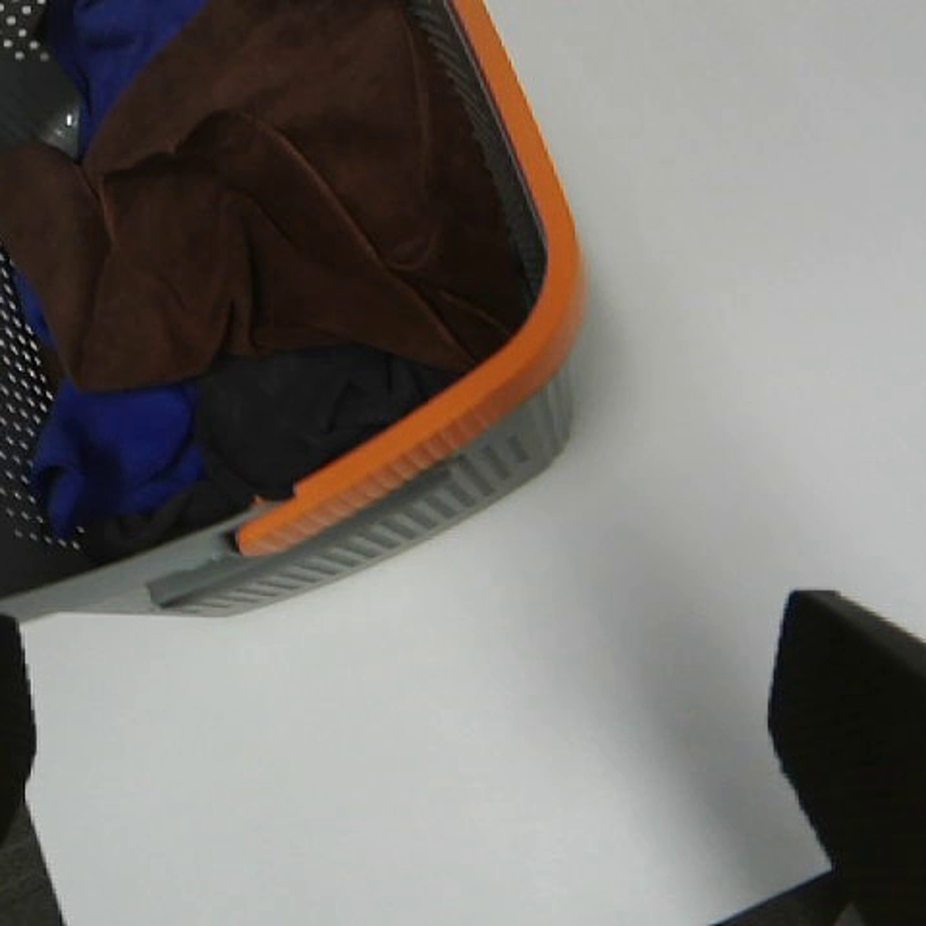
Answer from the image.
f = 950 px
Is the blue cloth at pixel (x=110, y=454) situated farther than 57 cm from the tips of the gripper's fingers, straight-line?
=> No.
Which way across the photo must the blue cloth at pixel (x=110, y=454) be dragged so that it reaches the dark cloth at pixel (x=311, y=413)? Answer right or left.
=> right
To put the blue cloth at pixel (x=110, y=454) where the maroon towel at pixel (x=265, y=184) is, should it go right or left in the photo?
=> right
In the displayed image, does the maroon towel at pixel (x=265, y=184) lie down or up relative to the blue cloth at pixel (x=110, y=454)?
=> up
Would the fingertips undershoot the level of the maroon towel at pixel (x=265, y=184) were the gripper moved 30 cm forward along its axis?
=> Yes.
